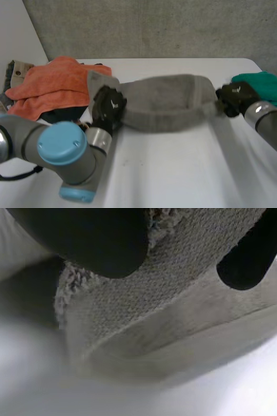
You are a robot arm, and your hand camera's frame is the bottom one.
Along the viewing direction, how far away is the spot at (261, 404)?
0.28m.
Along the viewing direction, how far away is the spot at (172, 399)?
0.24m.
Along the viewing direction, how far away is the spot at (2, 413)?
0.19m.
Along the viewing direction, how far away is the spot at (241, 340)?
0.31m.
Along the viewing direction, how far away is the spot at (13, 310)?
0.22m.
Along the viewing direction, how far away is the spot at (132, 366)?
0.24m.
